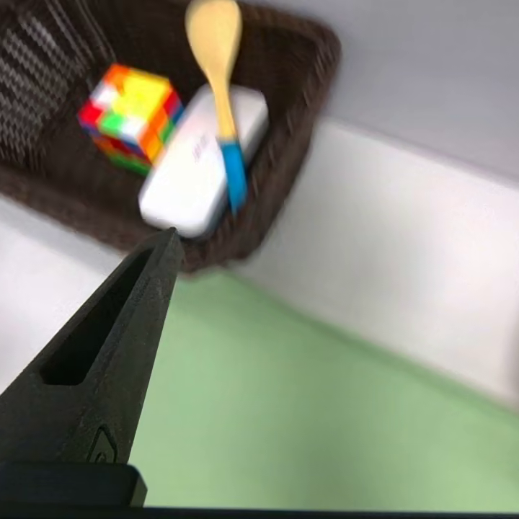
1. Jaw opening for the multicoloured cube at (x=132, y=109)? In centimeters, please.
6.6 cm
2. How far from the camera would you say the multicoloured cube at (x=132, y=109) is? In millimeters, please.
354 mm
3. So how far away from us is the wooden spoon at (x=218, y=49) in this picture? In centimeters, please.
32.6 cm
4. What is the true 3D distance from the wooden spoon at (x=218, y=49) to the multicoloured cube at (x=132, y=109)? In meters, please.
0.083 m
